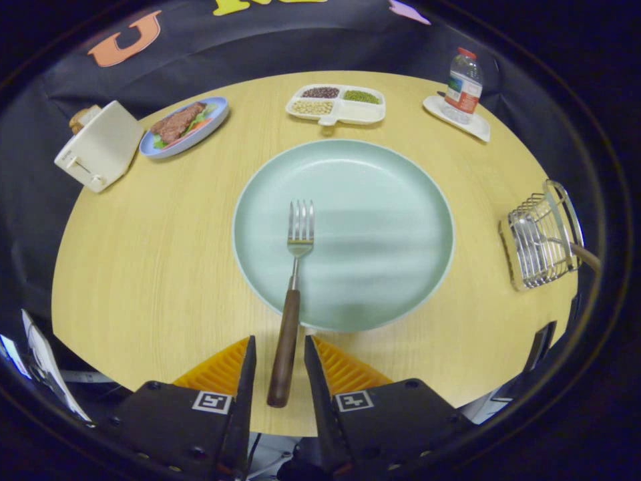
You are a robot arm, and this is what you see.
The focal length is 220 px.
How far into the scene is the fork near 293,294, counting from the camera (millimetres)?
149 mm.

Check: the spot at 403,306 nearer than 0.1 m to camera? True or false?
False.

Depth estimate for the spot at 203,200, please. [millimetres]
236 mm.

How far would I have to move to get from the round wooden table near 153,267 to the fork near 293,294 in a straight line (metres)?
0.185 m.

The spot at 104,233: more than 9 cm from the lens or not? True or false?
True.

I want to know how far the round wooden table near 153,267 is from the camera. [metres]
0.198 m.

